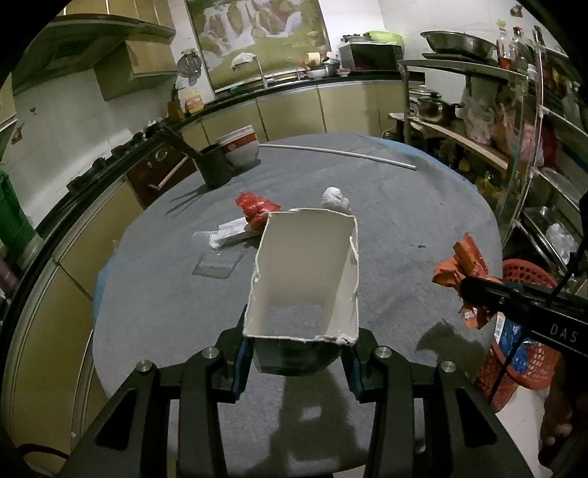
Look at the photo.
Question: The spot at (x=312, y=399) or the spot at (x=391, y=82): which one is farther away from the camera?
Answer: the spot at (x=391, y=82)

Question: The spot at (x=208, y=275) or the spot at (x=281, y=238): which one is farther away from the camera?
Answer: the spot at (x=208, y=275)

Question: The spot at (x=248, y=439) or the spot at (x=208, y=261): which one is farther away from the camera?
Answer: the spot at (x=208, y=261)

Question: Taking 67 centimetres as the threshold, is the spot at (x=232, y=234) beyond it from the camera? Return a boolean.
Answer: false

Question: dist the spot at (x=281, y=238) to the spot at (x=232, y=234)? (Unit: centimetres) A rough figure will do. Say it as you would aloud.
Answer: twenty-seven centimetres

